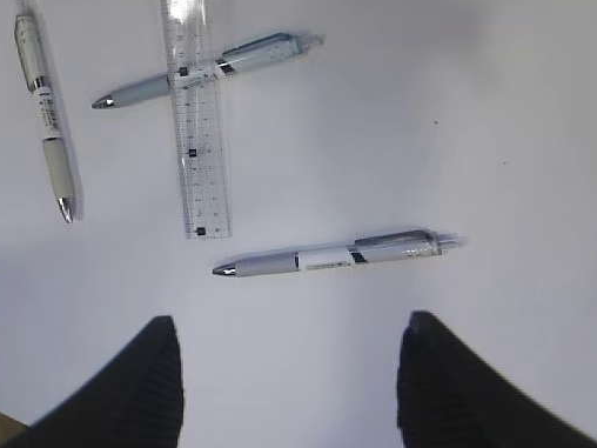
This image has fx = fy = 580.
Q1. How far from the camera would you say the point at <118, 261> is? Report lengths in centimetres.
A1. 37.8 centimetres.

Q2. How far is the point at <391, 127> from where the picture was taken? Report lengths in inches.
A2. 13.6 inches.

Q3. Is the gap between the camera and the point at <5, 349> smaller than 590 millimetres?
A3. Yep.

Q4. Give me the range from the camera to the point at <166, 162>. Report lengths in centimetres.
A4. 36.9 centimetres.

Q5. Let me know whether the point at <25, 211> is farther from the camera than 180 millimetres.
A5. Yep.

